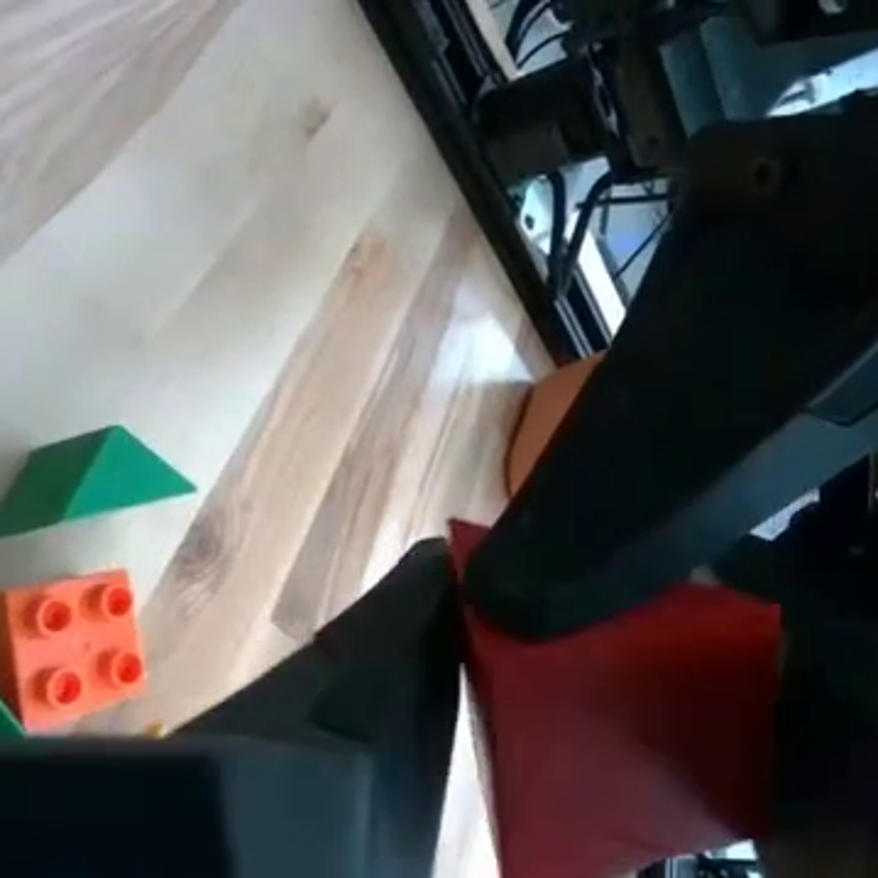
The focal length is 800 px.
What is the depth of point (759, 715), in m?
0.081
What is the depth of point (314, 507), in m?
0.294
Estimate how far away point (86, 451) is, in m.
0.187
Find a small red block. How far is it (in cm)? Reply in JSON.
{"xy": [624, 695], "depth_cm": 7.8}
